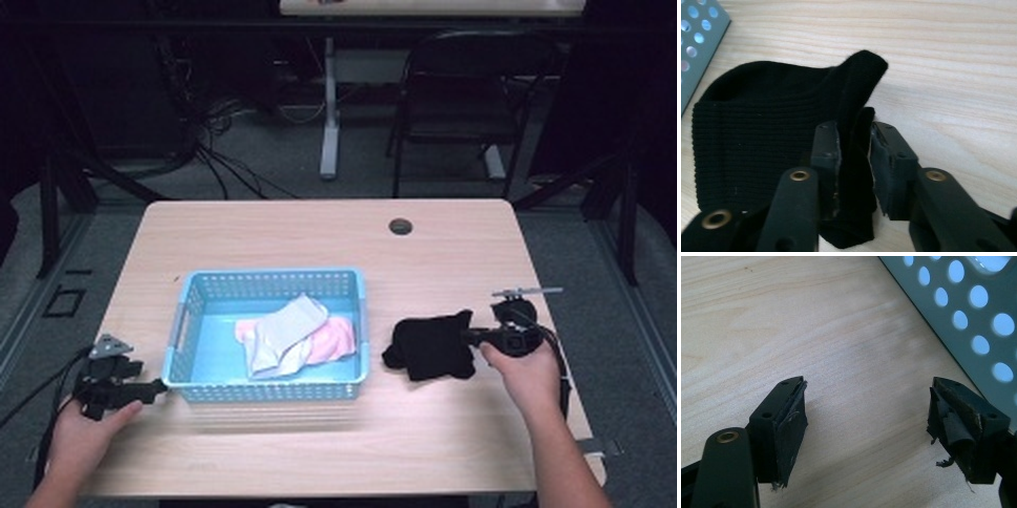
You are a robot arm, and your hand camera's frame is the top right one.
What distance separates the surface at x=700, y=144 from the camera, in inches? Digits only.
6.5
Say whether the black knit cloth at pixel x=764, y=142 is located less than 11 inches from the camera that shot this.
Yes.
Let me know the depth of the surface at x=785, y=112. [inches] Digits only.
6.2
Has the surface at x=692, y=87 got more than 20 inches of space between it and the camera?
No.
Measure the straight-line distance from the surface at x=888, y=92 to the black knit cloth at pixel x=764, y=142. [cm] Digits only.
9.7
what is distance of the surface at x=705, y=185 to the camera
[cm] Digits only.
16.4
